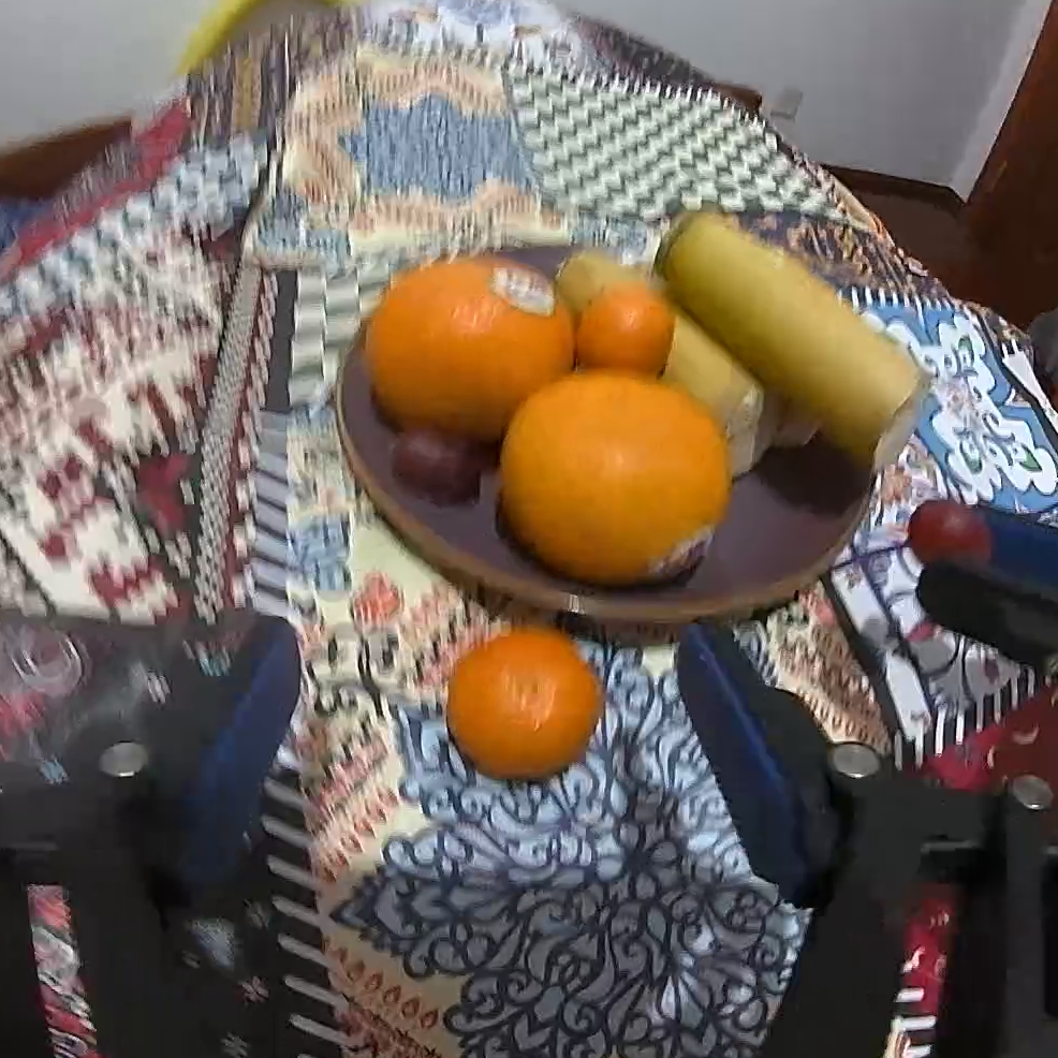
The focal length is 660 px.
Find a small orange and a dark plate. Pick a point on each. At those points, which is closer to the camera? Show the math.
Small orange: at (524, 703), depth ≈ 14.2 cm
Dark plate: at (792, 514), depth ≈ 20.3 cm
Compare the depths: 14.2 < 20.3
Answer: small orange
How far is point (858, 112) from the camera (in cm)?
151.6
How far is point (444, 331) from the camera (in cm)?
18.6
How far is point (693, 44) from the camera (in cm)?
130.6
